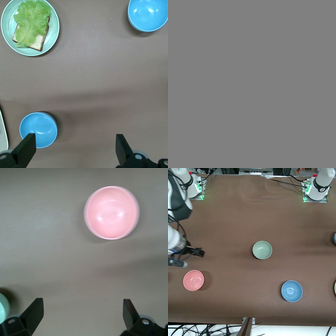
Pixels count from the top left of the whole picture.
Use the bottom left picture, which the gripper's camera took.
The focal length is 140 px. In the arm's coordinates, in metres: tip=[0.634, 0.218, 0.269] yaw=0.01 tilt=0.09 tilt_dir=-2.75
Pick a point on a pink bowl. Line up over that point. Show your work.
Pink bowl: at (111, 212)
Going straight down, the gripper lands at: (96, 258)
Gap right in the image ≈ 0.045 m
Gap up in the image ≈ 0.140 m
Image right, in the arm's axes = (cos(yaw), sin(yaw)) = (cos(0.01), sin(0.01)) = (1.000, 0.010)
Image up, in the arm's axes = (-sin(yaw), cos(yaw)) = (-0.010, 1.000)
Move = gap right × image right + gap up × image up = 0.045 × (1.000, 0.010) + 0.140 × (-0.010, 1.000) = (0.044, 0.140) m
Target = tip + move = (0.634, 0.218) + (0.044, 0.140) = (0.678, 0.358) m
Distance to move = √(0.044² + 0.140²) = 0.147 m
Lined up before the move (within 0.02 m)? 0.147 ≥ 0.02, so no
